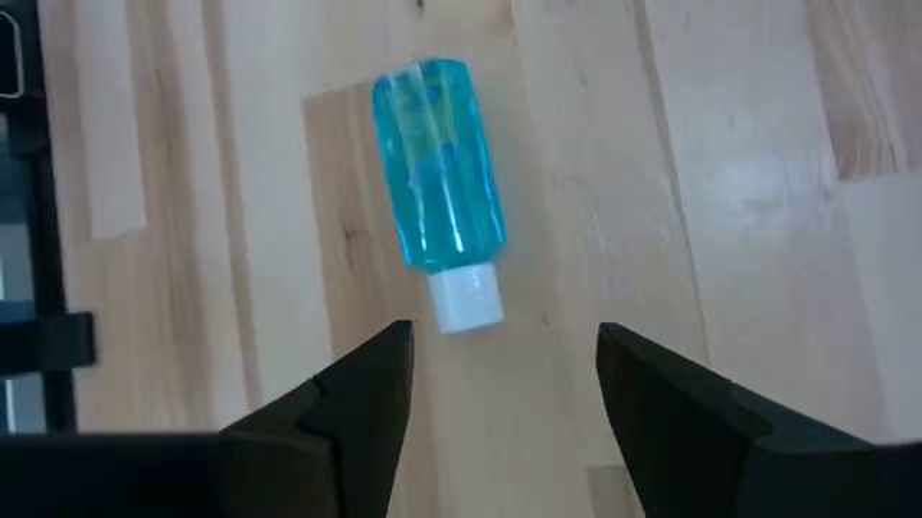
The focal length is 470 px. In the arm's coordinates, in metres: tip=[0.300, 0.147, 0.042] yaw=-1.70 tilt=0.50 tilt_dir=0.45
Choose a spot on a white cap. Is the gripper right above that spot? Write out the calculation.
White cap: at (463, 287)
Where the gripper would land: (537, 322)
Error right in the image ≈ -0.021 m
Error up in the image ≈ 0.012 m
Image right, in the arm's axes = (cos(yaw), sin(yaw)) = (cos(-1.70), sin(-1.70)) = (-0.129, -0.992)
Image up, in the arm's axes = (-sin(yaw), cos(yaw)) = (0.992, -0.129)
Move = error right · image right + error up · image up = -0.021 · (-0.129, -0.992) + 0.012 · (0.992, -0.129) = (0.015, 0.019) m
Target = tip + move = (0.300, 0.147) + (0.015, 0.019) = (0.315, 0.166) m
Length of the move = √(0.015² + 0.019²) = 0.024 m
Lined up (within 0.02 m)? 0.024 ≥ 0.02, so no
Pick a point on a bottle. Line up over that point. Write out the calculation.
Bottle: at (424, 101)
Where the gripper would land: (537, 322)
Error right in the image ≈ -0.033 m
Error up in the image ≈ 0.073 m
Image right, in the arm's axes = (cos(yaw), sin(yaw)) = (cos(-1.70), sin(-1.70)) = (-0.129, -0.992)
Image up, in the arm's axes = (-sin(yaw), cos(yaw)) = (0.992, -0.129)
Move = error right · image right + error up · image up = -0.033 · (-0.129, -0.992) + 0.073 · (0.992, -0.129) = (0.077, 0.023) m
Target = tip + move = (0.300, 0.147) + (0.077, 0.023) = (0.377, 0.170) m
Length of the move = √(0.077² + 0.023²) = 0.080 m
Lined up to begin with (within 0.02 m)? 0.080 ≥ 0.02, so no
